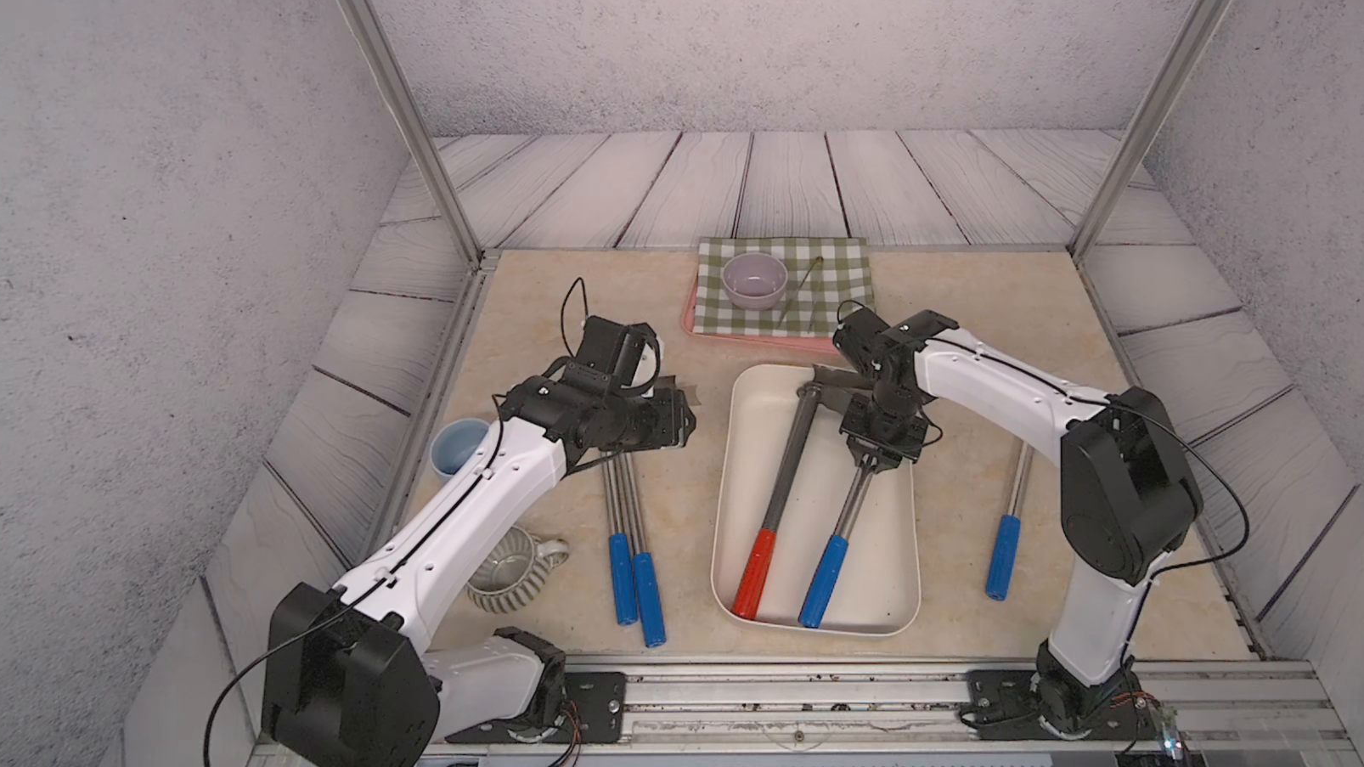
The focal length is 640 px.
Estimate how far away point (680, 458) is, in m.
0.96
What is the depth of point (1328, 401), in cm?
74.7
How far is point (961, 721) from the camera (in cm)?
73.5
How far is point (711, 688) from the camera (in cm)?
76.3
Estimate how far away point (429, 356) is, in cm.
113.0
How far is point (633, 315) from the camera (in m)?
1.14
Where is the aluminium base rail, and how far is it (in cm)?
(673, 710), 75.8 cm
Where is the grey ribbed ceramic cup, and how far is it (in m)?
(510, 583), 0.770 m
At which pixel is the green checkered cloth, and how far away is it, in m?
(813, 266), 1.188 m
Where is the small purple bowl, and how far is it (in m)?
(746, 277), 1.140 m
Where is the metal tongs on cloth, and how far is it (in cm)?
(817, 264), 118.8 cm
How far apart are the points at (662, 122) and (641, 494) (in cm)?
59.3
